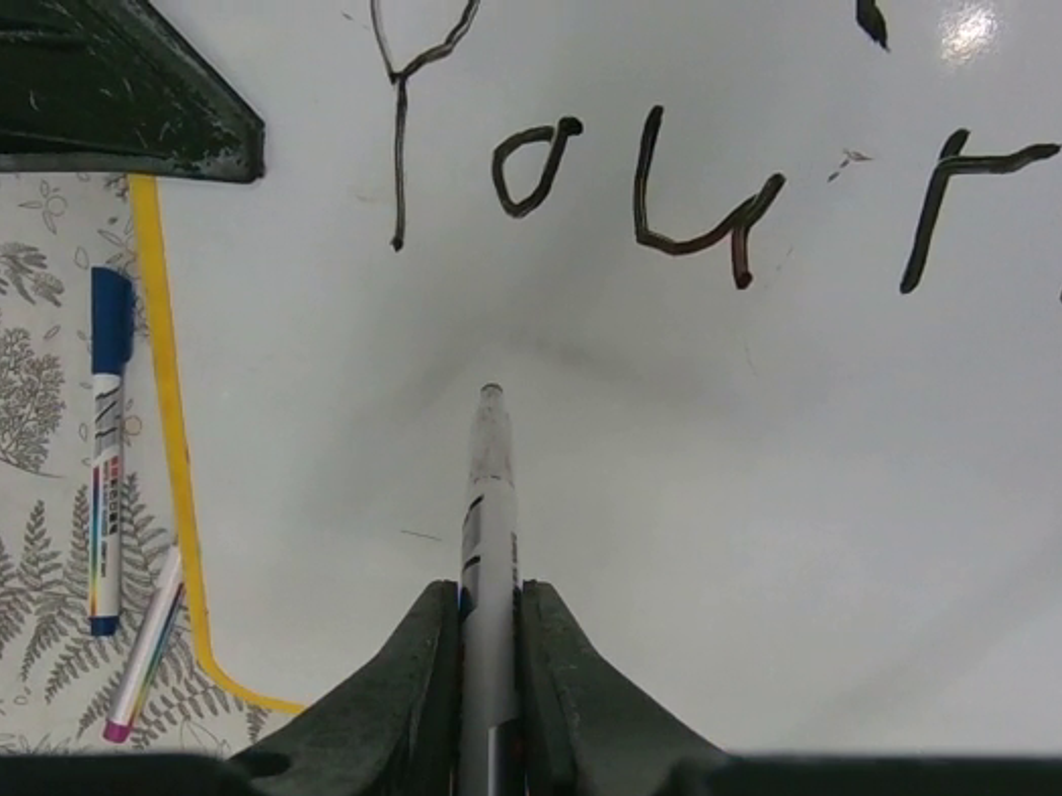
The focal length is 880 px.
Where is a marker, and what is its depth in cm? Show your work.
Pixel: (112, 292)
Edge pixels: (109, 635), (112, 270)
Span in the image = √((112 − 109)² + (635 − 270)²) = 365 px
True span ≈ 14.0 cm
Depth = focal length × true span / span in the image = 880 × 14.0 / 365 = 33.8 cm
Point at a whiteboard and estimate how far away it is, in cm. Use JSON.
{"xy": [937, 517], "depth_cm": 21.0}
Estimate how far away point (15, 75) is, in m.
0.16
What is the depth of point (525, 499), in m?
0.23
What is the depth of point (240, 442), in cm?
22.4
